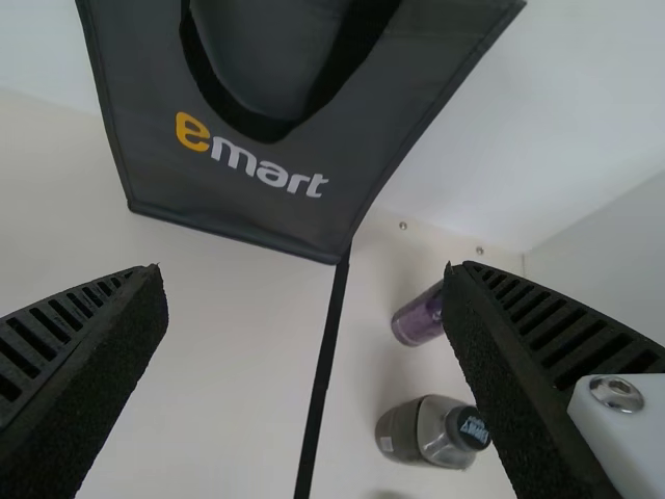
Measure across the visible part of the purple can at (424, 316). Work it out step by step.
True span ≈ 5.3 cm
Edges: (413, 300), (438, 336)
Apparent span = √((438 - 413)² + (336 - 300)²) = 44 px
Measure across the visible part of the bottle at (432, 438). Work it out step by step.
True span ≈ 6.6 cm
Edges: (429, 465), (437, 395)
Apparent span = √((437 - 429)² + (465 - 395)²) = 70 px
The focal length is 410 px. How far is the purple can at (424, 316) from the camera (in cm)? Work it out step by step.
Distance = focal length · true span / apparent span = 410 · 5.3 / 44 = 49.4 cm
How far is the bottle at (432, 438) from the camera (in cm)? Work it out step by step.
Distance = focal length · true span / apparent span = 410 · 6.6 / 70 = 38.7 cm
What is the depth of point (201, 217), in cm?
53.2
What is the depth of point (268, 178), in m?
0.419
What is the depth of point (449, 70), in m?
0.278
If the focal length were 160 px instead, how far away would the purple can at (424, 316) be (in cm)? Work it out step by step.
Distance = focal length · true span / apparent span = 160 · 5.3 / 44 = 19.3 cm
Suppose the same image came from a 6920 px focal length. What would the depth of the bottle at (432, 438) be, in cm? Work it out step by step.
Distance = focal length · true span / apparent span = 6920 · 6.6 / 70 = 652.5 cm
